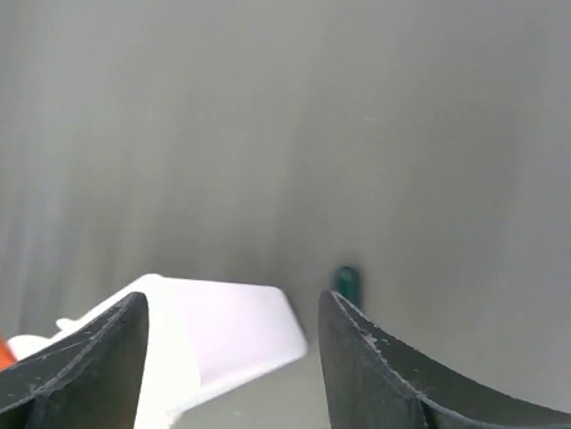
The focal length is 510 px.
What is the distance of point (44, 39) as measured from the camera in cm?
43.2

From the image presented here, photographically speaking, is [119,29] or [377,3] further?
[119,29]

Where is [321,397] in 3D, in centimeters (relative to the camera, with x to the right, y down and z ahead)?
(1.9, 9.9, 27.3)

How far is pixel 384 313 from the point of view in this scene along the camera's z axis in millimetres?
262

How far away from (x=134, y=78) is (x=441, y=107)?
0.22 m

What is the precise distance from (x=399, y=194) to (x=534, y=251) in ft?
0.22

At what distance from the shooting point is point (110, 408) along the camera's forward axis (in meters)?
0.10

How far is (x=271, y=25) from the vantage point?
31.6 centimetres

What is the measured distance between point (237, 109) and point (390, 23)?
10.3 centimetres

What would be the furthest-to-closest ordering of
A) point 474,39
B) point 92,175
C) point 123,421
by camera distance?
1. point 92,175
2. point 474,39
3. point 123,421

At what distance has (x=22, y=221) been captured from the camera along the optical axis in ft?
1.38

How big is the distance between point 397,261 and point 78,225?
25.1cm

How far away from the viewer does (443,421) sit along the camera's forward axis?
6.3cm

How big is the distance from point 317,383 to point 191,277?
0.347 feet

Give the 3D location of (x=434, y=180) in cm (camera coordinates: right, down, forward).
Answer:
(7.3, -1.7, 25.8)

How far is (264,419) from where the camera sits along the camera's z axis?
28.8 cm

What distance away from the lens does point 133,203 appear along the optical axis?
1.171 feet

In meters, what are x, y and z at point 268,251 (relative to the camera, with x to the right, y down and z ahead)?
(-0.011, 0.022, 0.299)

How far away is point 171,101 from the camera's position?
35.0cm

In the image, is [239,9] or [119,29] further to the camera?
[119,29]

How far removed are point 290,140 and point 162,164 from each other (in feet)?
0.33

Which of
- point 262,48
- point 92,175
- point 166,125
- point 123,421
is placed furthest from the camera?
point 92,175

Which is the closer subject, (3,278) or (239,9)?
(239,9)
